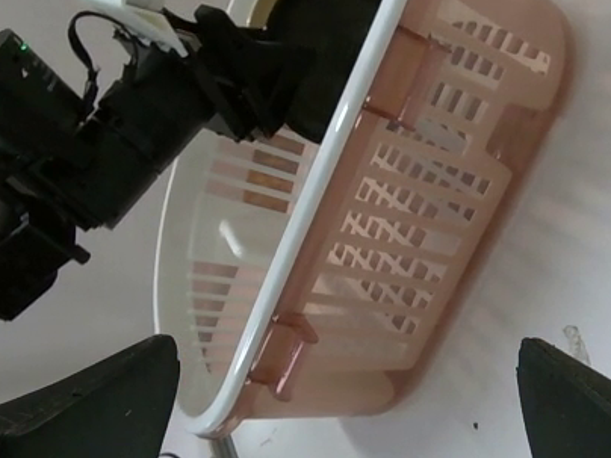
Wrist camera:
the spot at 513,371 depth (from camera): 14.8 in
the spot at 581,201 depth (from camera): 14.3 in
the spot at 531,437 depth (from camera): 5.1 in
the spot at 434,262 depth (from camera): 15.8 in
the spot at 569,451 depth (from camera): 4.0 in
the spot at 49,47 depth (from camera): 27.8 in
